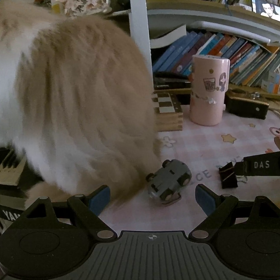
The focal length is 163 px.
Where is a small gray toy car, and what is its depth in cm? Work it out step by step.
Pixel: (169, 179)
Edge pixels: (151, 197), (187, 166)
Span in the image = √((187 − 151)² + (197 − 166)²) = 48 px
Real span ≈ 6.3 cm
Depth = focal length × real span / span in the image = 163 × 6.3 / 48 = 21.4 cm
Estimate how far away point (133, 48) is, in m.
0.201
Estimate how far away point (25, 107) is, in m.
0.134
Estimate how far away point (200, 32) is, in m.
0.423
